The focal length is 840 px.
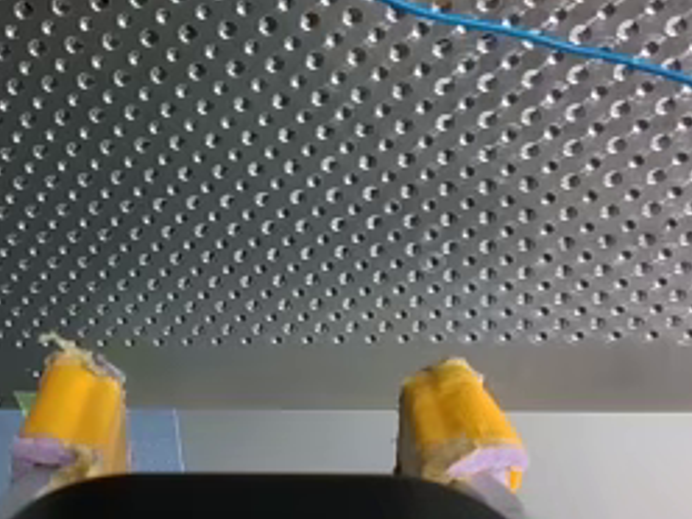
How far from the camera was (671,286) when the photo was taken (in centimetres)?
48.3

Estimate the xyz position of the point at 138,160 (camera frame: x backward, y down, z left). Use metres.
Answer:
(-0.453, -0.055, 0.114)

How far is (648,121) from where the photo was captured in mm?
421

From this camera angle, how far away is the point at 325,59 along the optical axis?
0.409 m

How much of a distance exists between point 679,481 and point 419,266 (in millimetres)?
601

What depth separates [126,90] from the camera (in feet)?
1.397

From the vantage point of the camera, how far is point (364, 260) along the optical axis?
487 millimetres

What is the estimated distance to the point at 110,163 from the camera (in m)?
0.455

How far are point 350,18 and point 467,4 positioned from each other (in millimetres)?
53

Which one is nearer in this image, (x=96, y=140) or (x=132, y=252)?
(x=96, y=140)

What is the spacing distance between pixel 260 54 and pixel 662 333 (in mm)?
281

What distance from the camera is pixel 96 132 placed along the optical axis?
0.443 meters

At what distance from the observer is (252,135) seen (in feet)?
1.455

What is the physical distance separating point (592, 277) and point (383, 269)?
0.114 meters

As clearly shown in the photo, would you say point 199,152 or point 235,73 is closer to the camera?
point 235,73

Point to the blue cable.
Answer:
(495, 29)

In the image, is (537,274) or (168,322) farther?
(168,322)

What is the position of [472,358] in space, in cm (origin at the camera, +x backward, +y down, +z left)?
(-53.1, 6.1, -7.8)
